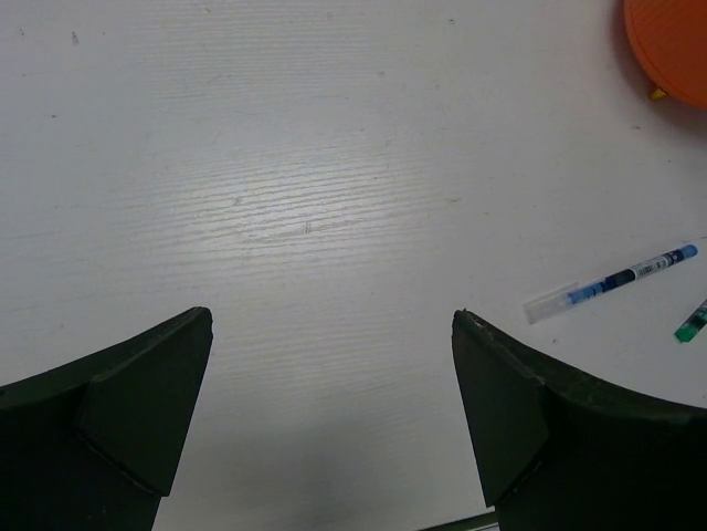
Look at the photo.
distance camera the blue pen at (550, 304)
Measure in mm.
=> Close to 299 millimeters.
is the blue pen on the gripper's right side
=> Yep.
